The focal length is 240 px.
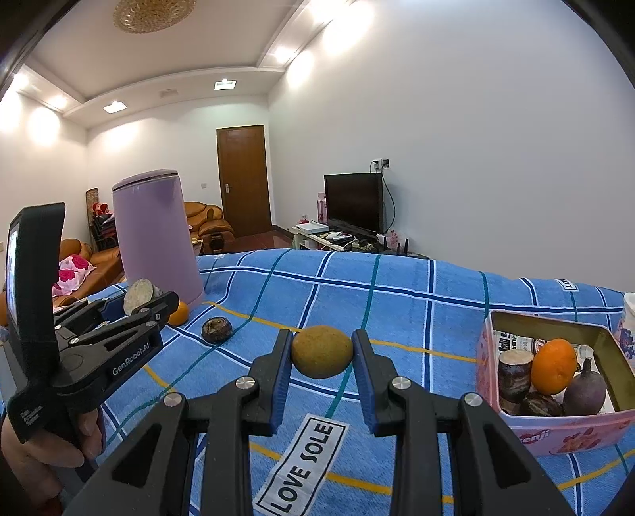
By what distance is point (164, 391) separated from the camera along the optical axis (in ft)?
0.62

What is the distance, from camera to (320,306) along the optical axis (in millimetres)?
318

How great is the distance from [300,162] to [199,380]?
3.19 metres

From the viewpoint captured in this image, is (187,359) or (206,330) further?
(206,330)

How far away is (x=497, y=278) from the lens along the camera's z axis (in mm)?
270

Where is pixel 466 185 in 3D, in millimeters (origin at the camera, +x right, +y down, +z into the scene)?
(810, -490, 1111)

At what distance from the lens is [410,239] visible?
5.310 feet

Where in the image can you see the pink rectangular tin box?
(556, 431)

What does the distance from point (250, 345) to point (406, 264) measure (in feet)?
0.75

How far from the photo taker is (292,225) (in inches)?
144.94

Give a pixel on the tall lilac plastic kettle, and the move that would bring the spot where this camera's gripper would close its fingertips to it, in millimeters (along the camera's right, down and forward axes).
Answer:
(155, 238), offset (-239, -87, 162)

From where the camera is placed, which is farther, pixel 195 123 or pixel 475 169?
pixel 195 123

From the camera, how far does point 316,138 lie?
246.0 cm

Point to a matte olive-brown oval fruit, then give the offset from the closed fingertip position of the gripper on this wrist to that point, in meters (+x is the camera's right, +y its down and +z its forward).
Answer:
(322,351), offset (0.000, -0.002, -0.025)

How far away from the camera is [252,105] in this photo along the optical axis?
142.97 inches

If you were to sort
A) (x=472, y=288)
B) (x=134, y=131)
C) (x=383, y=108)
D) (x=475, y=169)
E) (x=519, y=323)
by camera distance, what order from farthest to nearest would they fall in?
(x=134, y=131), (x=383, y=108), (x=475, y=169), (x=472, y=288), (x=519, y=323)

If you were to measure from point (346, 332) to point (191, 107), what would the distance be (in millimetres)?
4771

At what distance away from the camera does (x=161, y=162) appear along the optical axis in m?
3.23

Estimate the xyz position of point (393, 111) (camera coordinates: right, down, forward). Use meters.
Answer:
(0.520, -1.163, 1.410)

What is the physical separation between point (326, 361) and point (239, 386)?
0.04m
